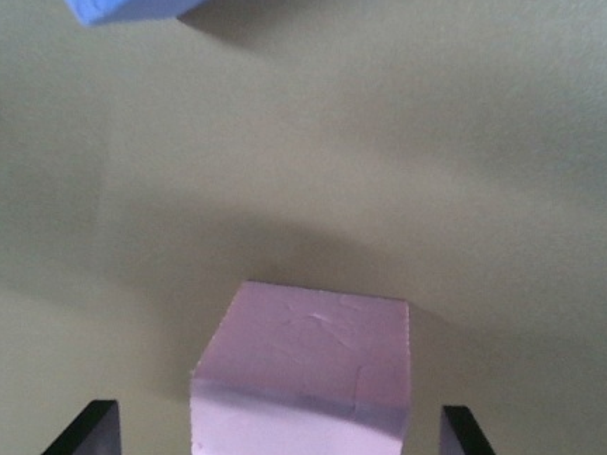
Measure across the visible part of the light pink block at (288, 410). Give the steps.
True span ≈ 6.3 cm
Edge pixels: (190, 394), (406, 430)
Span in the image = √((406 − 190)² + (430 − 394)²) = 219 px
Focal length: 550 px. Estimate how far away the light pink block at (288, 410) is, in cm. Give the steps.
Distance = focal length × true span ÷ span in the image = 550 × 6.3 ÷ 219 = 15.8 cm
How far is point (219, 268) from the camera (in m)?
0.210
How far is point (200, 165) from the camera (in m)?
0.195
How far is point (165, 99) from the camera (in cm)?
18.7
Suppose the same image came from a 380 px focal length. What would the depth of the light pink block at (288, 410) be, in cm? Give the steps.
Distance = focal length × true span ÷ span in the image = 380 × 6.3 ÷ 219 = 10.9 cm
